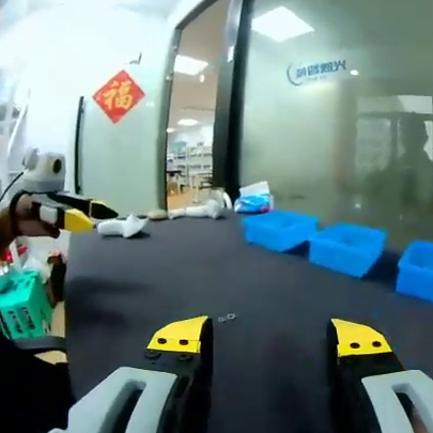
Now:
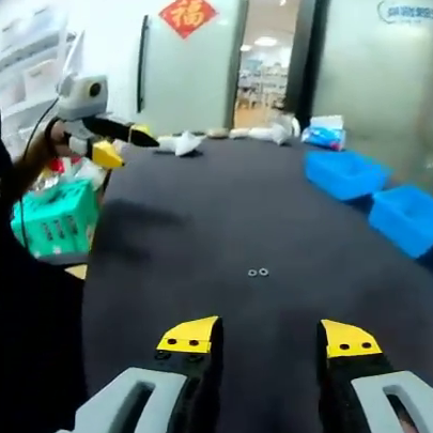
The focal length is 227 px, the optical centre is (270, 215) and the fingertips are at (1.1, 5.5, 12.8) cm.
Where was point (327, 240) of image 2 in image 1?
[279, 282]
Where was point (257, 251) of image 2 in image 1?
[222, 299]
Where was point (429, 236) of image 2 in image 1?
[368, 256]
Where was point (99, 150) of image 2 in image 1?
[72, 215]
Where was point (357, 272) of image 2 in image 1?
[313, 299]
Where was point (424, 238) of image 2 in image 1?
[365, 259]
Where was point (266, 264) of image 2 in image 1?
[232, 310]
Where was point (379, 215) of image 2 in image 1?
[318, 253]
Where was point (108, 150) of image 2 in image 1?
[80, 215]
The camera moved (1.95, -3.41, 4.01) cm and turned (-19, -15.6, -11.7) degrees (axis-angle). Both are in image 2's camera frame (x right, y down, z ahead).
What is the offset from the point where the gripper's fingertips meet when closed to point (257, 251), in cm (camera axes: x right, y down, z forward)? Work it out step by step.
Match in image 1: (222, 299)
Lens distortion: too large to triangulate
Estimated depth ≈ 26.8 cm
Right of the camera ≈ -1.7 cm
Down from the camera ≈ 4.3 cm
From the fingertips = (right, down, depth) − fingertips = (-1.7, 4.3, 26.8) − (1.1, 5.5, 12.8) = (-2.8, -1.2, 14.0) cm
Between the fingers? no
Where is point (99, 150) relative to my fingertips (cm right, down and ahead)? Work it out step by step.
Match in image 1: (72, 215)
Lens distortion: too large to triangulate
Estimated depth ≈ 20.0 cm
Right of the camera ≈ -19.8 cm
Down from the camera ≈ -7.6 cm
From the fingertips = (right, down, depth) − fingertips = (-19.8, -7.6, 20.0) − (1.1, 5.5, 12.8) = (-20.9, -13.1, 7.2) cm
Between the fingers? no
